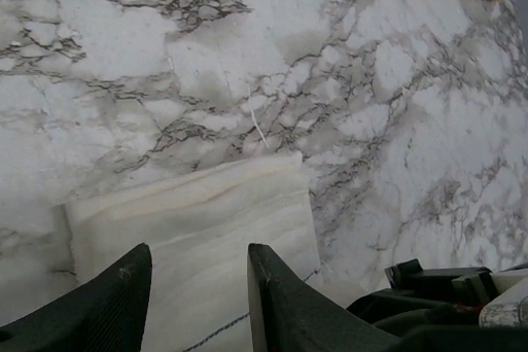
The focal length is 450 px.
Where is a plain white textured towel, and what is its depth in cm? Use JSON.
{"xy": [236, 205], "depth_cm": 23.6}
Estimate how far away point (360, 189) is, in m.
0.343
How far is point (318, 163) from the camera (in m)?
0.313
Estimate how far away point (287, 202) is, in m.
0.261
